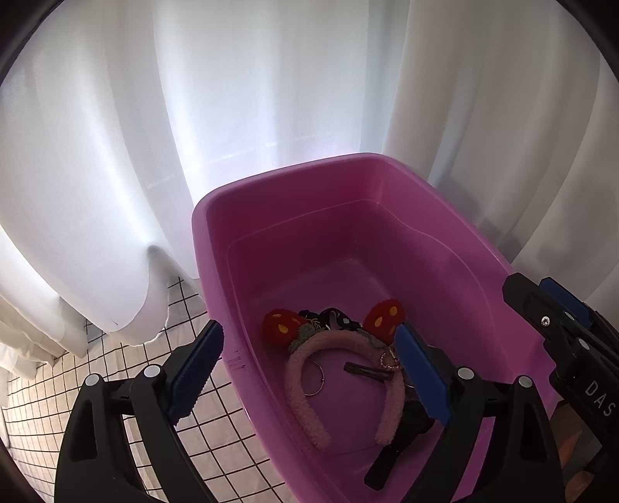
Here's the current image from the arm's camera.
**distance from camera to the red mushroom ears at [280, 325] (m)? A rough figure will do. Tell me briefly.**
Depth: 0.30 meters.

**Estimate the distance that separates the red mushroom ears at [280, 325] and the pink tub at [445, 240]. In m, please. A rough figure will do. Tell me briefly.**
0.23 meters or so.

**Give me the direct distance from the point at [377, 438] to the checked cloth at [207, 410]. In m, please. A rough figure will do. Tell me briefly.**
0.22 meters

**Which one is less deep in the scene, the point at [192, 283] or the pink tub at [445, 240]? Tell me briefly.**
Closer: the pink tub at [445, 240]

